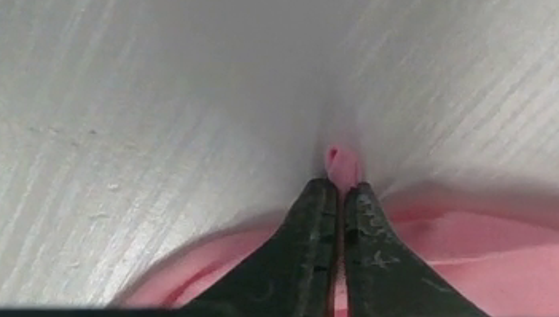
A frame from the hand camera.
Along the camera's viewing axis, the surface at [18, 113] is 0.14 m out.
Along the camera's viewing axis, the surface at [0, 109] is 0.14 m out.
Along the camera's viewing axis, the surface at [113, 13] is 0.13 m out.
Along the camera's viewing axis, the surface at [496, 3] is 0.12 m out.
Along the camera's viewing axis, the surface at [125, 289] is 0.17 m out.
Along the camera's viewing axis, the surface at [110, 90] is 0.14 m out.
